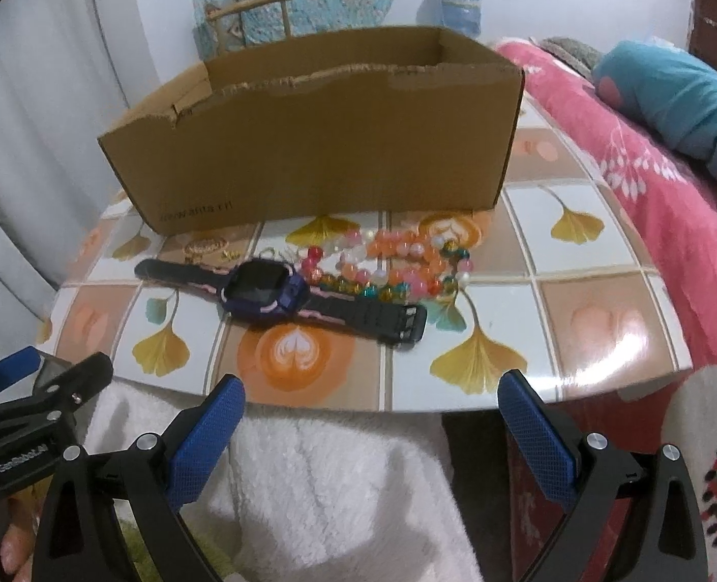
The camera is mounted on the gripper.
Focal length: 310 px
Would you say the spot at <263, 360> lies more than 80 millimetres from where the camera is?
A. No
B. Yes
Answer:
B. Yes
Of the spot at <229, 520> and the spot at <211, 444>, which one is farther from the camera?
A. the spot at <229, 520>
B. the spot at <211, 444>
Answer:
A. the spot at <229, 520>
how far between the spot at <229, 520> and the spot at <503, 372>
A. 95 millimetres
B. 201 millimetres
Answer:
B. 201 millimetres
Does the camera see the spot at <503, 372> from a shorter distance than the spot at <572, 126>?
A. No
B. Yes
Answer:
B. Yes
